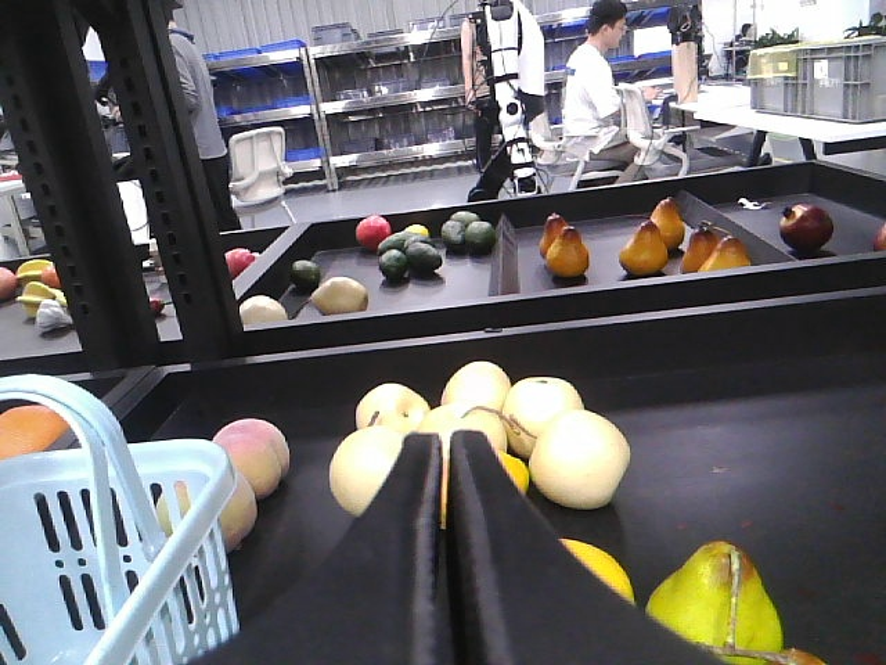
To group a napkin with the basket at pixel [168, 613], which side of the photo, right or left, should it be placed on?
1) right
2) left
2
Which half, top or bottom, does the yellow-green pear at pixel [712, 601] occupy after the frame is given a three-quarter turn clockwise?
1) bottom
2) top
2
